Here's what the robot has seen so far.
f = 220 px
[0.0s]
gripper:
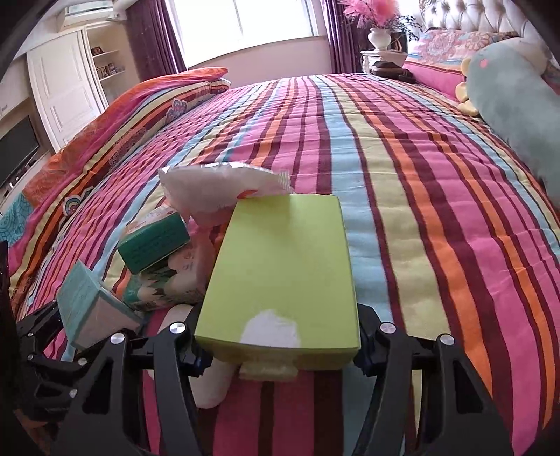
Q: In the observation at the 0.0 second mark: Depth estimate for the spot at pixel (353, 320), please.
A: 0.063 m
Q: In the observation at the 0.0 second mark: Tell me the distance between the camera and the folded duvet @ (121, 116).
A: 0.485 m
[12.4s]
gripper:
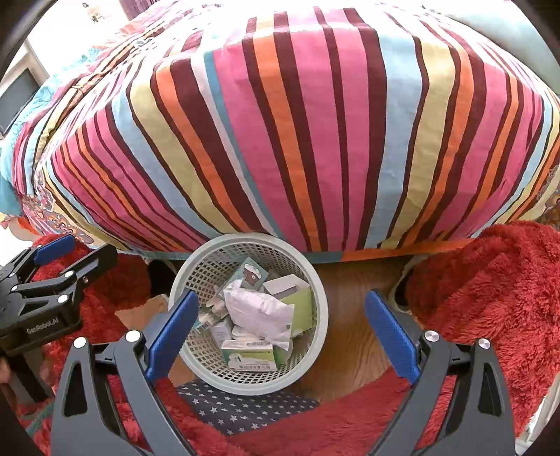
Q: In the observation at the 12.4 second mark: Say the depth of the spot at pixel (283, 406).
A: 0.273 m
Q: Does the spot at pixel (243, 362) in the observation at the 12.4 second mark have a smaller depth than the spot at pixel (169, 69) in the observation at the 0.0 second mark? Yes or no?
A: yes
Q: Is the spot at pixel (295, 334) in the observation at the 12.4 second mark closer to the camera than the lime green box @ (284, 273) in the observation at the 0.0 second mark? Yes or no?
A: no
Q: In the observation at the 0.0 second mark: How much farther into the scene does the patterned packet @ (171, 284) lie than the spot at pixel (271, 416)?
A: 0.043 m
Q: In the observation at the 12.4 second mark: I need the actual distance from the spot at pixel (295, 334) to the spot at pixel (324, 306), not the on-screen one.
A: 0.079 m
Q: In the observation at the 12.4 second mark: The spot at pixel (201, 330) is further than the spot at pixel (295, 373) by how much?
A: 0.089 m
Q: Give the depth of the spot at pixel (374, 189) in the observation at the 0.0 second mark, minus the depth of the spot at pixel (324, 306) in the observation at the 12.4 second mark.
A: -0.110 m
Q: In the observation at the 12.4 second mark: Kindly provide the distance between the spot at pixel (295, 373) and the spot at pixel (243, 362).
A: 0.108 m
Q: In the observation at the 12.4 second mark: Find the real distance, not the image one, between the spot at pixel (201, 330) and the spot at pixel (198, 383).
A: 0.107 m
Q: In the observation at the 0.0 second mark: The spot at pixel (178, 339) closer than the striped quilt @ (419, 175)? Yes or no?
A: yes
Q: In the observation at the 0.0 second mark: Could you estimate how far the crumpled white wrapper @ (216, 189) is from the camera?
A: 0.113 m
